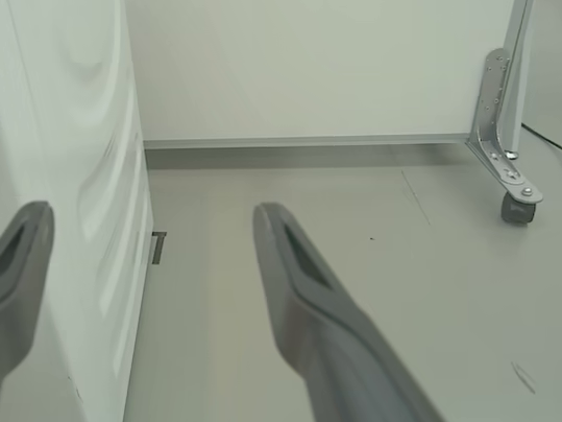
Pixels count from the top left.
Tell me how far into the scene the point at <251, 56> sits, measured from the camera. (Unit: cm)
95.6 cm
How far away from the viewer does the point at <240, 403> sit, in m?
0.642 m
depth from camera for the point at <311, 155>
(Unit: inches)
45.6 in
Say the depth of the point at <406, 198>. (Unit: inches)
40.6 in
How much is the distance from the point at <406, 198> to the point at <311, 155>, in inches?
8.9 in
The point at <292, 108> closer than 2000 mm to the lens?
Yes
